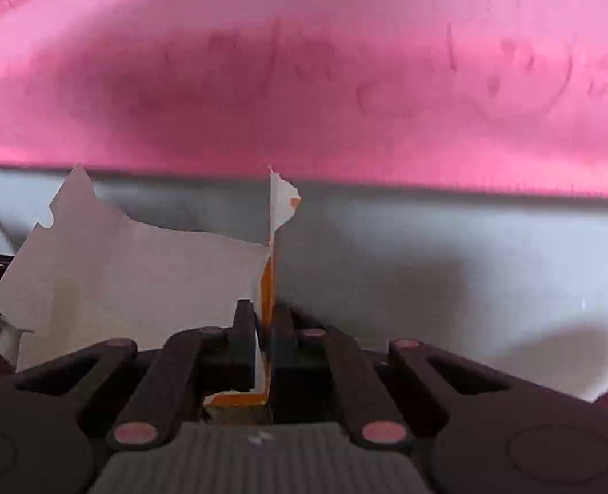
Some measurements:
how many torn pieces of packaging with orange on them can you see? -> there's one.
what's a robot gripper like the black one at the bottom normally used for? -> it's normally used for grabbing and holding things so they can be moved.
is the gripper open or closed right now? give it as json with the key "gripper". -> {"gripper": "closed"}
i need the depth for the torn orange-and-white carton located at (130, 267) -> 16.4 cm
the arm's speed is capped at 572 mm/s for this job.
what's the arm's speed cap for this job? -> the arm's speed is capped at 572 mm/s.
